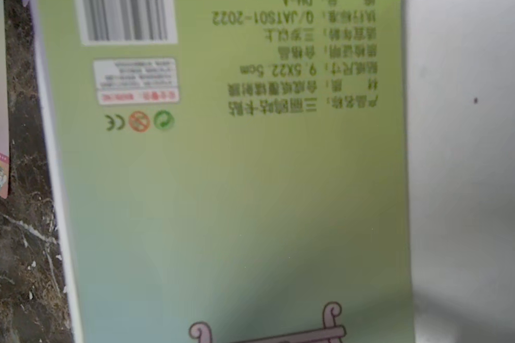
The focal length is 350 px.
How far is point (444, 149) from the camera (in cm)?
10.2
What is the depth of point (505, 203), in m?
0.095
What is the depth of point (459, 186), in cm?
10.1
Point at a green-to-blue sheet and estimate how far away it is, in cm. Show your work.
Pixel: (234, 187)
Opposite edges: (60, 210), (407, 189)
Apparent size = √((407 - 60)² + (210 - 189)²) = 348 px
True size ≈ 9.3 cm
Distance = focal length · true size / apparent size = 350 · 9.3 / 348 = 9.4 cm
